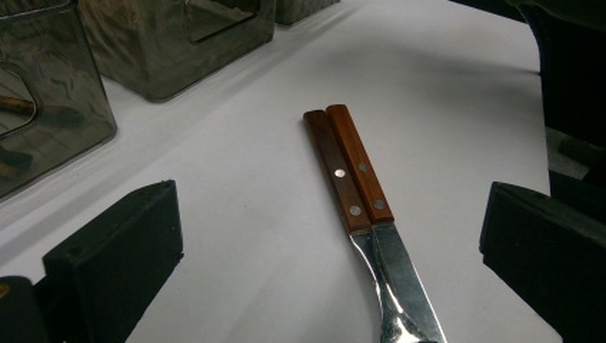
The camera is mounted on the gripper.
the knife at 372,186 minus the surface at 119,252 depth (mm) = 116
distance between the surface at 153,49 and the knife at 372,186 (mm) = 157
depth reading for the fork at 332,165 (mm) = 185
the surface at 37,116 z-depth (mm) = 143
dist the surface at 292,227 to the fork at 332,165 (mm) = 46
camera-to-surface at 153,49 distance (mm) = 190
